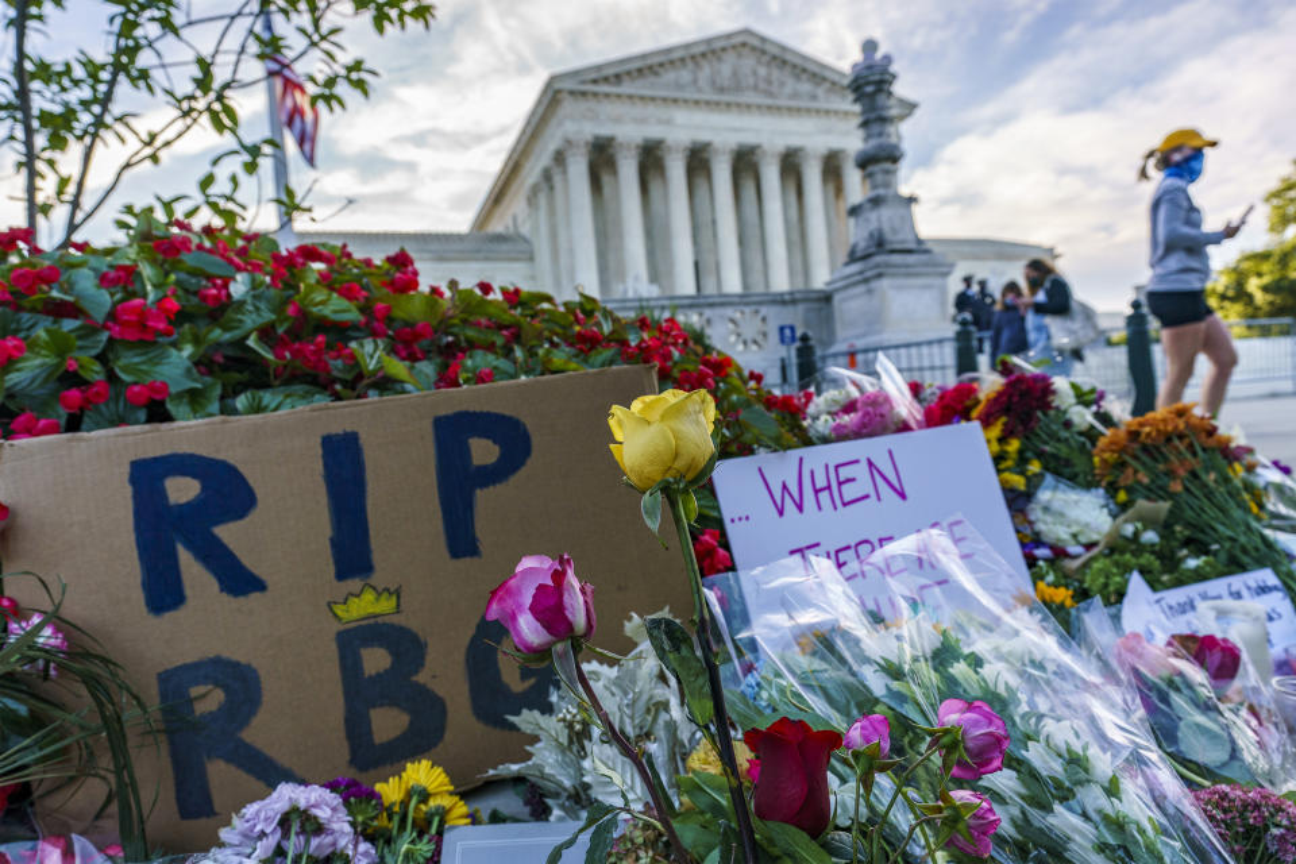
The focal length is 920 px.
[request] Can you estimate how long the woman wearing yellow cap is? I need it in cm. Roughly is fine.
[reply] ~143 cm.
